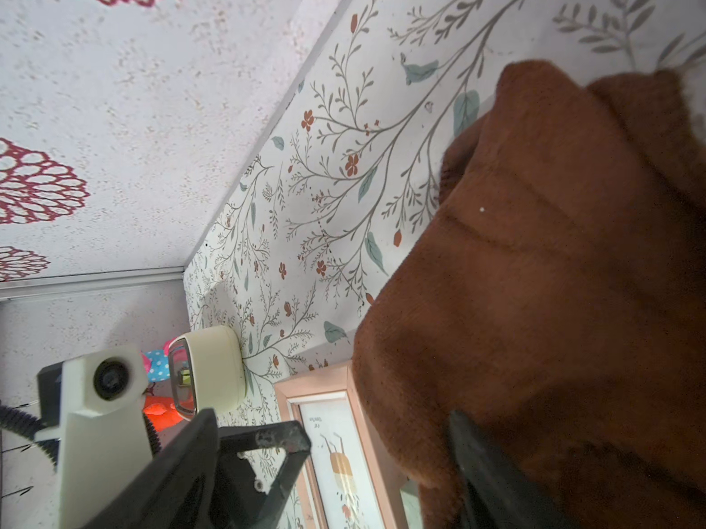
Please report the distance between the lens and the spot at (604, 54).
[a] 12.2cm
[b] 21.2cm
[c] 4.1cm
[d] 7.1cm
[a]
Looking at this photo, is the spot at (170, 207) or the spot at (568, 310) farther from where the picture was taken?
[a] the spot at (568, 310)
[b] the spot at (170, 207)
[b]
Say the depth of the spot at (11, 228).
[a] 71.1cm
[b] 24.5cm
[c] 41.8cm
[c]
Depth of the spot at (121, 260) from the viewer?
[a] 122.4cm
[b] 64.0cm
[b]
